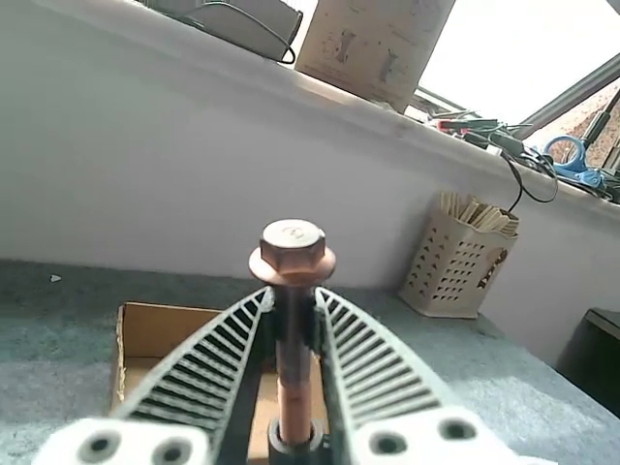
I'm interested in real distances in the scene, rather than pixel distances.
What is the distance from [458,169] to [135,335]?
20.86 inches

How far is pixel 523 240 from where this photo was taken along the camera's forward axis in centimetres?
81.7

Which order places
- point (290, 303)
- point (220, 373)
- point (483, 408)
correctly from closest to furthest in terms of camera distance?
point (220, 373)
point (290, 303)
point (483, 408)

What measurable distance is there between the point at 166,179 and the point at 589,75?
99.1 centimetres

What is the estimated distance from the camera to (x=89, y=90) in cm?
40.6

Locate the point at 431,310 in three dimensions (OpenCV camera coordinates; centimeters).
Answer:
(19.0, 12.2, 68.3)

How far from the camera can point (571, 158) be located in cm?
89.0

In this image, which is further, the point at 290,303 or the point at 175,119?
the point at 175,119

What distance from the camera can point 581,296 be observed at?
3.400 ft

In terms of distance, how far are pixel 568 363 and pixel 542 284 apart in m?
0.409

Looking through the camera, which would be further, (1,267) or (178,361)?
(1,267)

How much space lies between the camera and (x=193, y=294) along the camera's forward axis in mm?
499

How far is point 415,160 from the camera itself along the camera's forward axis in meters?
0.633

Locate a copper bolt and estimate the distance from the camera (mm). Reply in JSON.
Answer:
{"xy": [294, 253], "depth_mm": 111}

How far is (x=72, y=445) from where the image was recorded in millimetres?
70

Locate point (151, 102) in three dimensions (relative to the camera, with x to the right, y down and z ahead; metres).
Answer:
(-0.157, -0.129, 0.435)

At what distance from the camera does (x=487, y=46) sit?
1013 millimetres

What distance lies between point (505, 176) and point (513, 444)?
0.424 meters
